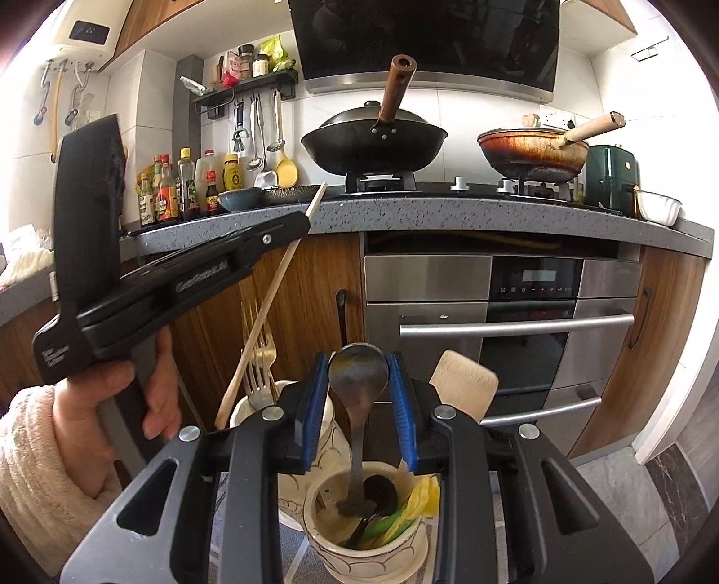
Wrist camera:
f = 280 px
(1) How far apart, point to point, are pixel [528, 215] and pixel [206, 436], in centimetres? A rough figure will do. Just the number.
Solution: 42
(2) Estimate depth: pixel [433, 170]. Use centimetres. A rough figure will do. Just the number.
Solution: 85
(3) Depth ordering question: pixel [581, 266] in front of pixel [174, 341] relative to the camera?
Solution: yep
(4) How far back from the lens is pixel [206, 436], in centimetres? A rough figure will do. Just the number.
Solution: 7
